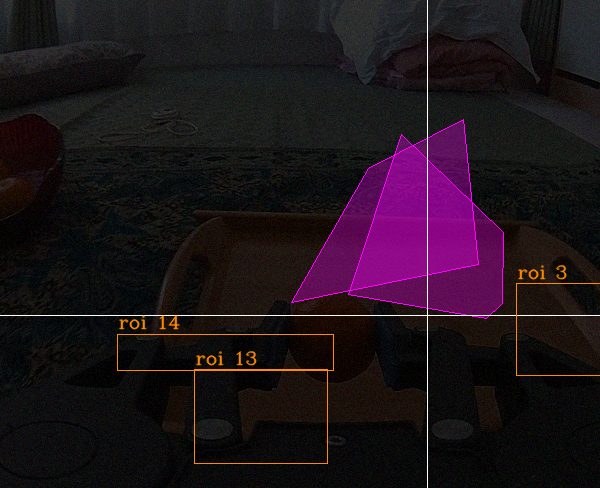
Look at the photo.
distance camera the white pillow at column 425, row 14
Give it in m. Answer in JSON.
{"answer_m": 1.194}
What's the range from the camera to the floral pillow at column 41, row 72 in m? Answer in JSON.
{"answer_m": 1.002}
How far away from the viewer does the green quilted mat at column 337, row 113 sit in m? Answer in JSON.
{"answer_m": 0.918}
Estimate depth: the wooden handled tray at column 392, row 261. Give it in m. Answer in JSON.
{"answer_m": 0.374}
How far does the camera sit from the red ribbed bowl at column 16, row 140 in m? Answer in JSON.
{"answer_m": 0.455}
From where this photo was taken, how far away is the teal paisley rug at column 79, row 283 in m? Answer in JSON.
{"answer_m": 0.322}
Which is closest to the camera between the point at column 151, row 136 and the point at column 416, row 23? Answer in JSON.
{"answer": "point at column 151, row 136"}
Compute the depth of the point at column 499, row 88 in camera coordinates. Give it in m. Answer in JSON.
{"answer_m": 1.303}
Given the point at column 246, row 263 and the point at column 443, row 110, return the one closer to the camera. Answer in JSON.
{"answer": "point at column 246, row 263"}
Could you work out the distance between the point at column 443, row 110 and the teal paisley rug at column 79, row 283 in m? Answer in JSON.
{"answer_m": 0.990}
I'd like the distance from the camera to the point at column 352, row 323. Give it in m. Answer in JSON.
{"answer_m": 0.138}
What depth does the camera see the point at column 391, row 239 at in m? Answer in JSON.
{"answer_m": 0.404}
